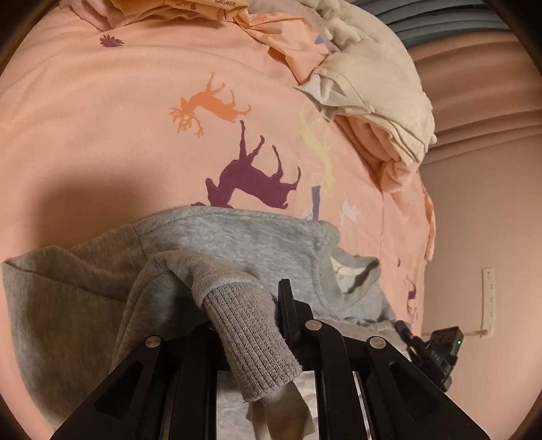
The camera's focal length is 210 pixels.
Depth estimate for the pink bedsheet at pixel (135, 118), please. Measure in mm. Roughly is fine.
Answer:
approximately 102mm
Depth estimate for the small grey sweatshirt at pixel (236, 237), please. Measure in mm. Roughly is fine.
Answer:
approximately 135mm
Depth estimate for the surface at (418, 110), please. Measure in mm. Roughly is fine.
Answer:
approximately 265mm
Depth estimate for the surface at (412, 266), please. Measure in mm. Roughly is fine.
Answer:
approximately 555mm
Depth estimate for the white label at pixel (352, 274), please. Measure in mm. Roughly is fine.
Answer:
approximately 240mm
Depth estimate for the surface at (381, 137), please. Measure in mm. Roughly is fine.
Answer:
approximately 291mm
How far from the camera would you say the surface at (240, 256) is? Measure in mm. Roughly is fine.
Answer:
approximately 138mm
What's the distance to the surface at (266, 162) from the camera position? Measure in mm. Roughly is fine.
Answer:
approximately 183mm
